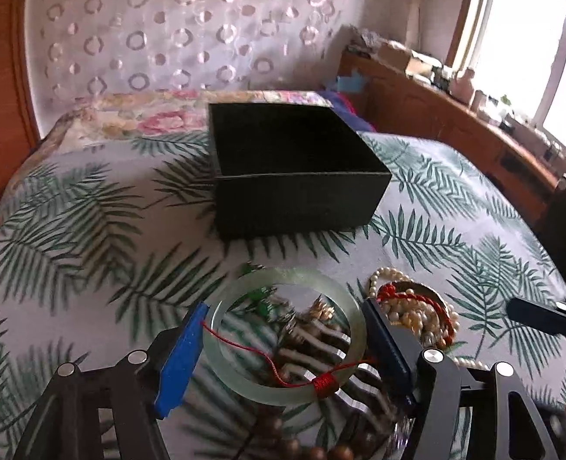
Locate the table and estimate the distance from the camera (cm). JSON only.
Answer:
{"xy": [68, 243], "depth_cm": 16.3}

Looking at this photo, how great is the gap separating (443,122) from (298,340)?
152.7 centimetres

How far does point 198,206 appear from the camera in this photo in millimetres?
212

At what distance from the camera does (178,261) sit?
0.568 feet

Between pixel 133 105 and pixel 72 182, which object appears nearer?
pixel 72 182

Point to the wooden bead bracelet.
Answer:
[316, 451]

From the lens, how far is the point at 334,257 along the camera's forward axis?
0.644 ft

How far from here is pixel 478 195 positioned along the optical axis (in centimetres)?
31.4

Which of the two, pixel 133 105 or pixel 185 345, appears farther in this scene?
pixel 133 105

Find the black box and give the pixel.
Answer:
(298,169)

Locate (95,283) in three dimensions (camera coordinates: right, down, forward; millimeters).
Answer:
(-129, 36, 147)

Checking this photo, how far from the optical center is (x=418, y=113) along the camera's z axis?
134.8cm

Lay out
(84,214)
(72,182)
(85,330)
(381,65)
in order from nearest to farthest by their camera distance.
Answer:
1. (85,330)
2. (84,214)
3. (72,182)
4. (381,65)

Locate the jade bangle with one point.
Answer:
[281, 391]

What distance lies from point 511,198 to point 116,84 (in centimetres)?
250.7

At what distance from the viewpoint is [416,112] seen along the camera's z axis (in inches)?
53.42

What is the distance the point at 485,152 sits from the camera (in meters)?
1.00

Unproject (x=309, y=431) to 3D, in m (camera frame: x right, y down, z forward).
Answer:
(0.014, 0.106, 0.111)

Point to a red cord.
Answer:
(321, 384)

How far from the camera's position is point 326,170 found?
0.27 metres

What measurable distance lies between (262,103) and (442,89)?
1752mm

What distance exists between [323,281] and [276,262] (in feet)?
0.21
